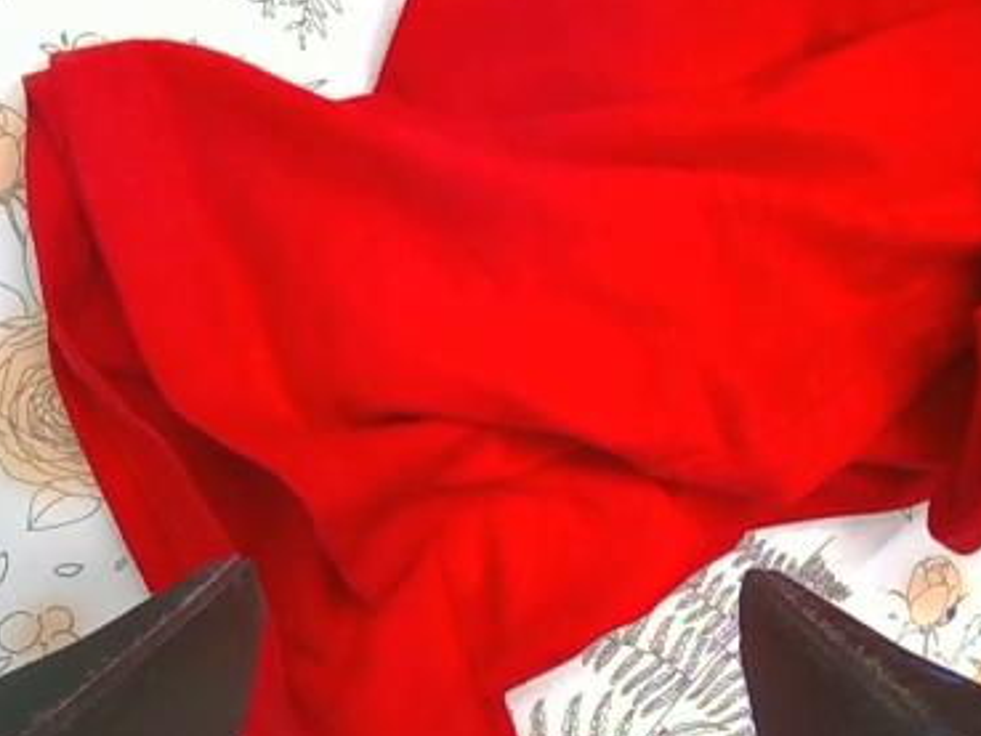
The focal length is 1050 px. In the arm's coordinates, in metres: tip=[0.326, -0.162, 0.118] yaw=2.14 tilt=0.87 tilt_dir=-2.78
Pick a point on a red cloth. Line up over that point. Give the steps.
Red cloth: pixel (918, 160)
Spot straight below the gripper: (419, 538)
Offset right in the picture: about 0.107 m
Offset up in the picture: about 0.081 m
Picture right, in the arm's axes = (cos(yaw), sin(yaw)) = (cos(2.14), sin(2.14)) = (-0.539, 0.842)
Picture up, in the arm's axes = (-sin(yaw), cos(yaw)) = (-0.842, -0.539)
Move = offset right * picture right + offset up * picture up = 0.107 * (-0.539, 0.842) + 0.081 * (-0.842, -0.539) = (-0.126, 0.046) m
New position = tip + move = (0.326, -0.162) + (-0.126, 0.046) = (0.200, -0.116) m
Length of the move = sqrt((-0.126)^2 + 0.046^2) = 0.134 m
Lined up to begin with (within 0.02 m)? 0.134 >= 0.02, so no
